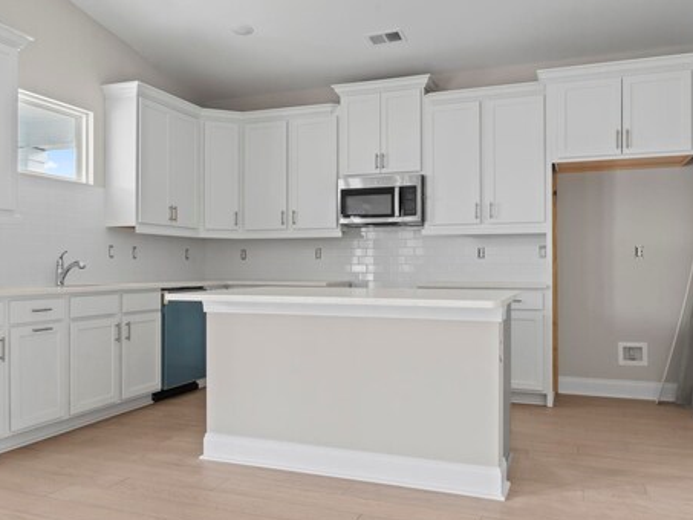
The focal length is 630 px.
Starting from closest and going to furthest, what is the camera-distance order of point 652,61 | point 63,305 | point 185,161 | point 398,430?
point 398,430 < point 63,305 < point 652,61 < point 185,161

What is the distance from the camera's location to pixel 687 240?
5.01m

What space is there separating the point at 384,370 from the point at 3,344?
2.10 metres

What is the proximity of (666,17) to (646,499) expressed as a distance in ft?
11.1

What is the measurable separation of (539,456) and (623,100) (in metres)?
2.66

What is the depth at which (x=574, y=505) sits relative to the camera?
277cm

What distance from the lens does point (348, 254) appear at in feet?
19.4

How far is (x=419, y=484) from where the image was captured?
2976 mm

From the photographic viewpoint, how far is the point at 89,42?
15.9 ft

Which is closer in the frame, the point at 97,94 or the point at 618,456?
the point at 618,456

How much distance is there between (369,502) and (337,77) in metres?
4.02

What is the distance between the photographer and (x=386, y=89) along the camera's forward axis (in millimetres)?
5342

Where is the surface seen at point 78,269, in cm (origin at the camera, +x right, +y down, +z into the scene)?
(-204, 8, 470)

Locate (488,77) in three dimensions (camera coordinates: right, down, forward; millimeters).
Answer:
(1205, -1555, 5468)

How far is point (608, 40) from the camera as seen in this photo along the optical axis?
16.0ft

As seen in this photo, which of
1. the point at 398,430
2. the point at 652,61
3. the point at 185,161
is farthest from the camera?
the point at 185,161

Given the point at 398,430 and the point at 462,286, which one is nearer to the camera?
the point at 398,430

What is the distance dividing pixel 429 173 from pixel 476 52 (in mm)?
1027

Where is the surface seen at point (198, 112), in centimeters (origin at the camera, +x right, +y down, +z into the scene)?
(-135, -134, 568)

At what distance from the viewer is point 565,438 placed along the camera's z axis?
389 cm

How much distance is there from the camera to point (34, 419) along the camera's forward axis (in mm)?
3600

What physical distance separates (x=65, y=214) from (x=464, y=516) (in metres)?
3.50

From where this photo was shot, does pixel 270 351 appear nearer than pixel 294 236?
Yes
